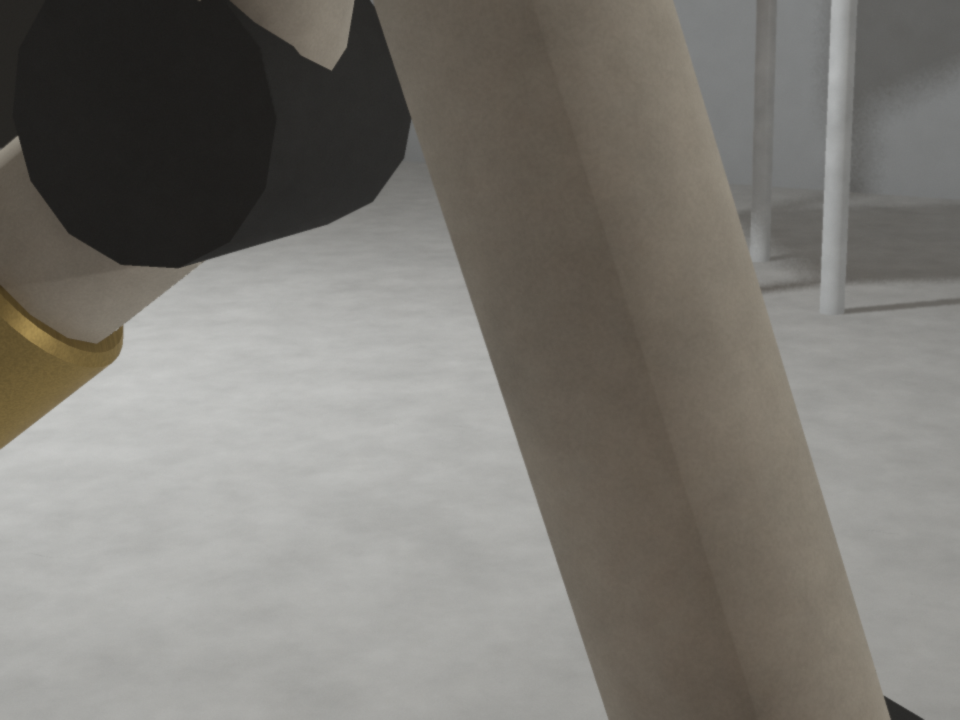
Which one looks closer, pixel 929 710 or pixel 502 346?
pixel 502 346

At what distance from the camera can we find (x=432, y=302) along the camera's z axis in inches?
67.46

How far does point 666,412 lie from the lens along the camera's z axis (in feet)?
0.845

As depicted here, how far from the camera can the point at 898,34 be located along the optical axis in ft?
8.646

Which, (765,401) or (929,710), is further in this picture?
(929,710)

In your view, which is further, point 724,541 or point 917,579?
point 917,579

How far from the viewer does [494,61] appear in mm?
252

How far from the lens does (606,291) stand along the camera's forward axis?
0.255 m

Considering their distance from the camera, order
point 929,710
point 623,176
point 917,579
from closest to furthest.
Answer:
point 623,176 < point 929,710 < point 917,579

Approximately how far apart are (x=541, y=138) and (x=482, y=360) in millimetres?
1151

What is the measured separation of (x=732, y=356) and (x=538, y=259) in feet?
0.138

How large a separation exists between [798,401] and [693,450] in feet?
3.268

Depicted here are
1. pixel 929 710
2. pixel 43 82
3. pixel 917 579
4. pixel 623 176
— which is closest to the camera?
pixel 623 176

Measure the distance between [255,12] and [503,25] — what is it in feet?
0.305

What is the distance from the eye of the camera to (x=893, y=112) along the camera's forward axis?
8.764 ft

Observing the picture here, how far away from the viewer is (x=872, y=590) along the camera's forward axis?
2.661 ft

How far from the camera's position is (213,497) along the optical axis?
1000 millimetres

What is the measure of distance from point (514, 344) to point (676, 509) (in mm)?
44

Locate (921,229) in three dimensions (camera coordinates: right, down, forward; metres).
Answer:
(0.723, -0.214, 2.240)

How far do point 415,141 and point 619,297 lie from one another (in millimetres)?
3409

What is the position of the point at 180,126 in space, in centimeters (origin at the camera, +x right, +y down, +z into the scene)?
(-7.2, -5.6, 32.8)

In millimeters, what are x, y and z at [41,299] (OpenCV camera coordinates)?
(-115, -16, 360)

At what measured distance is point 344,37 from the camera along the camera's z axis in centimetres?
35.1
